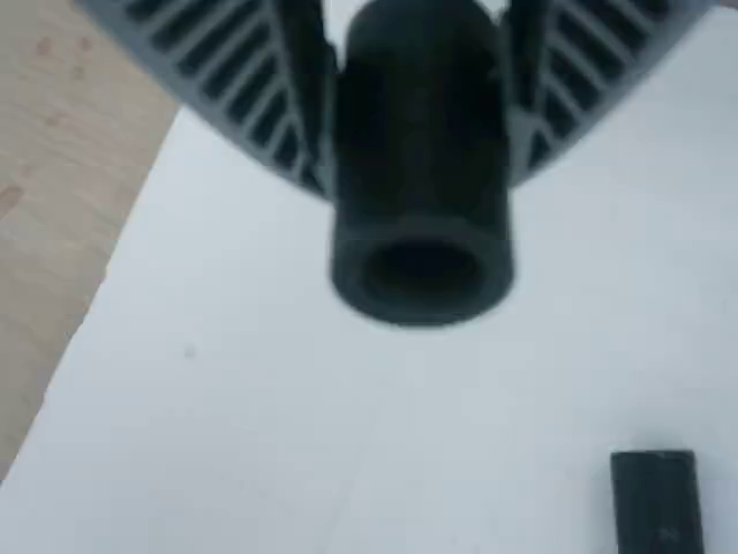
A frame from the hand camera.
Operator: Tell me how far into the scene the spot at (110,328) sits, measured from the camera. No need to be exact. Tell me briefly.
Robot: Roughly 24 centimetres.
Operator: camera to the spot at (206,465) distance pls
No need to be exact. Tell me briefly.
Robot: The spot at (206,465) sits about 25 centimetres away.
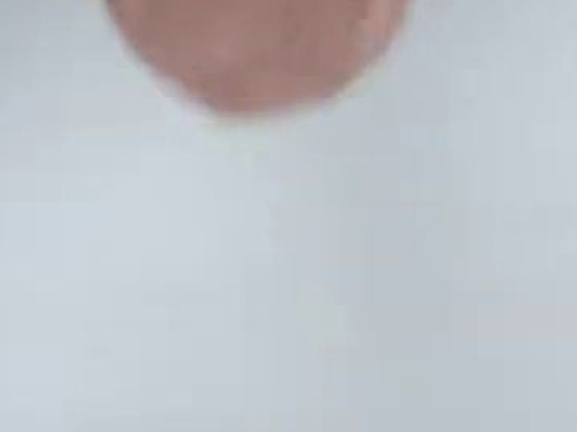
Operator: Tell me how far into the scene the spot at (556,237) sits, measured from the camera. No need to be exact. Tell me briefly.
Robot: Roughly 29 centimetres.
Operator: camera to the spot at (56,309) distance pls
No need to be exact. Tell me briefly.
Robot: The spot at (56,309) sits about 28 centimetres away.
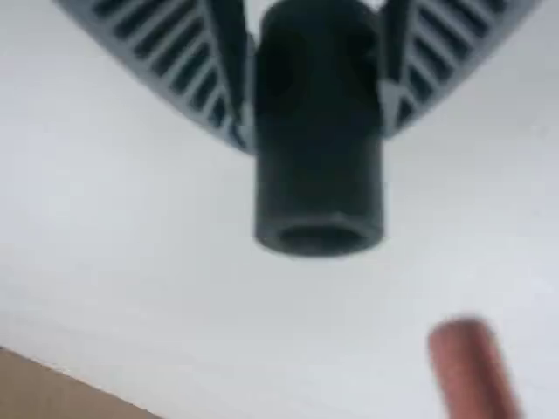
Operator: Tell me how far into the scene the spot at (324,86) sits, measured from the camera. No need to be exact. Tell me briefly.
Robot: Roughly 10 centimetres.
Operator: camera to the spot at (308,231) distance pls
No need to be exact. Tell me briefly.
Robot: The spot at (308,231) sits about 12 centimetres away.
